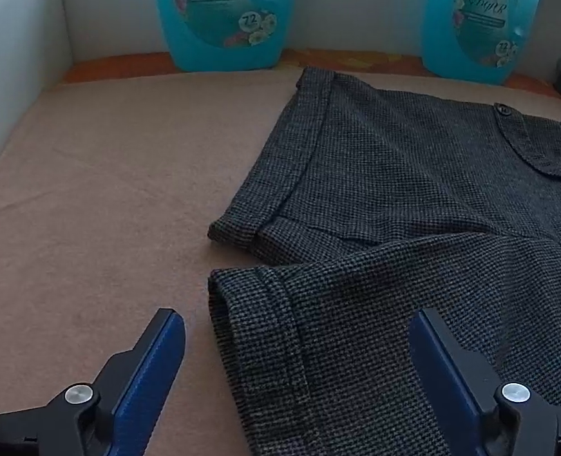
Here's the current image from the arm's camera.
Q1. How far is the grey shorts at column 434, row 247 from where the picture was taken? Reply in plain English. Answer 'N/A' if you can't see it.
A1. Approximately 22.6 cm.

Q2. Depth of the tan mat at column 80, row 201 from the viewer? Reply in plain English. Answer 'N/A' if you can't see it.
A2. Its depth is about 28.6 cm.

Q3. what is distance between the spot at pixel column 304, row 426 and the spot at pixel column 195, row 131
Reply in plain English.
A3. That's roughly 27.5 cm.

